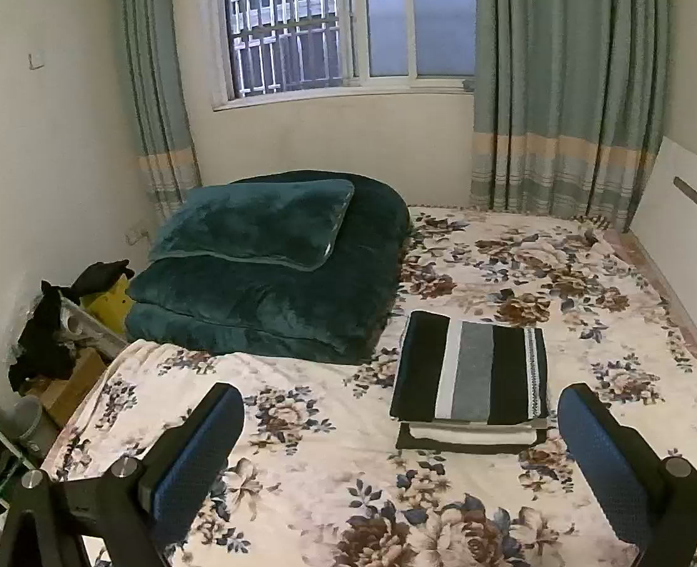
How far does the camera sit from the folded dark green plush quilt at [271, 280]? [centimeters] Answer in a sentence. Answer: Looking through the camera, the folded dark green plush quilt at [271, 280] is about 101 centimetres away.
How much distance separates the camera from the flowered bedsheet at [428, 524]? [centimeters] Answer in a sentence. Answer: The flowered bedsheet at [428, 524] lies at roughly 58 centimetres from the camera.
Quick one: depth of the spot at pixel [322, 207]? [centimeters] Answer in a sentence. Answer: The camera sees the spot at pixel [322, 207] at a depth of 112 centimetres.
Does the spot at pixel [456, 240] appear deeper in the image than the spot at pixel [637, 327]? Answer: yes
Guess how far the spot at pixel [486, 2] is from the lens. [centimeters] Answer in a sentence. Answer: Along the camera's viewing axis, the spot at pixel [486, 2] is 108 centimetres out.
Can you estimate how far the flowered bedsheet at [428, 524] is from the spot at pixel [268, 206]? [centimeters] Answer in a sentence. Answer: As the crow flies, the spot at pixel [268, 206] to the flowered bedsheet at [428, 524] is 96 centimetres.
